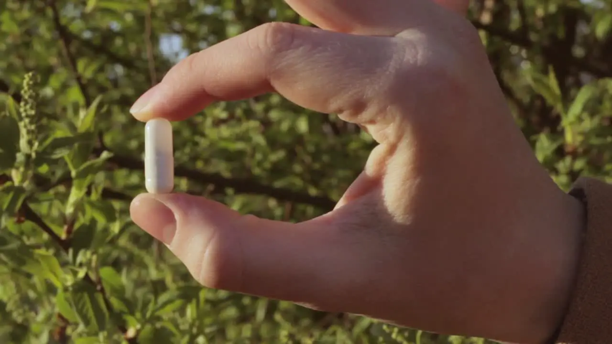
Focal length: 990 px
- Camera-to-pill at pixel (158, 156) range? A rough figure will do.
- 0.28 meters.
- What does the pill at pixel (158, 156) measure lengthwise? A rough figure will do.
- 0.02 meters.
